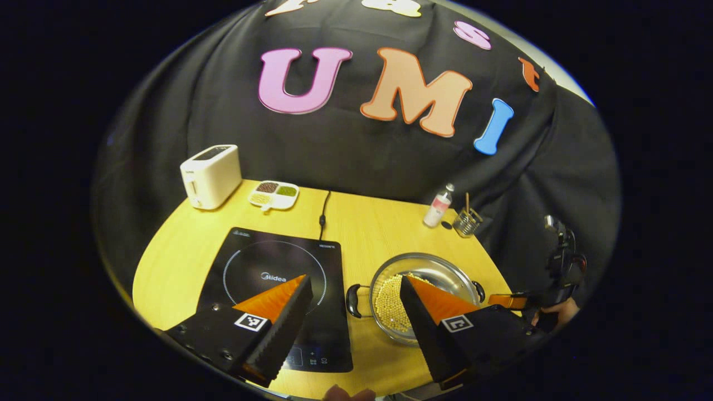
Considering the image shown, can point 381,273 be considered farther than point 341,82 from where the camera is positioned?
No

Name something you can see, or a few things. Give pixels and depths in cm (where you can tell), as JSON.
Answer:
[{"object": "black induction cooktop", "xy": [262, 267], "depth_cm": 26.2}, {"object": "wire holder", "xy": [467, 221]}, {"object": "steel pot", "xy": [429, 278]}, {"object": "yellow table", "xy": [384, 222], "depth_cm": 57.0}, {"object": "white toaster", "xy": [210, 175], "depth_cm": 34.4}, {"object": "small bottle", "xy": [439, 207], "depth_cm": 54.7}]

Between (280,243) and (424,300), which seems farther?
(280,243)

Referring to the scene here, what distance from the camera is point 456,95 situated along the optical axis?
436 millimetres

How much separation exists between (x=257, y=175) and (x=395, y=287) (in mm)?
598

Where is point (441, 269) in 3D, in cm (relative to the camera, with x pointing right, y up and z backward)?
(19.6, -16.9, -35.5)

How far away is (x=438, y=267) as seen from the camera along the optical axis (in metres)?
0.357

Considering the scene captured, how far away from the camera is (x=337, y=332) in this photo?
0.688ft

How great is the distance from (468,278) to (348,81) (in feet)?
2.246

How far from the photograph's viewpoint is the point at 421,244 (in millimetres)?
510

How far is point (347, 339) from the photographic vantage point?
20.1 cm

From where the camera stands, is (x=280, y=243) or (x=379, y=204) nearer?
(x=280, y=243)

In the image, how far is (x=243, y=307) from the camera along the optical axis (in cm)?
7.7

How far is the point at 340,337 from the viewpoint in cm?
20.1

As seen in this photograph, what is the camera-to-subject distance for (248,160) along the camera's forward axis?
20.86 inches

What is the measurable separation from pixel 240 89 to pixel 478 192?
3.441ft

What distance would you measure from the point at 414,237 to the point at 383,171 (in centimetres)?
28.3

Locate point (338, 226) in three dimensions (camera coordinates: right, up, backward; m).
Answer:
(-0.051, -0.068, -0.503)
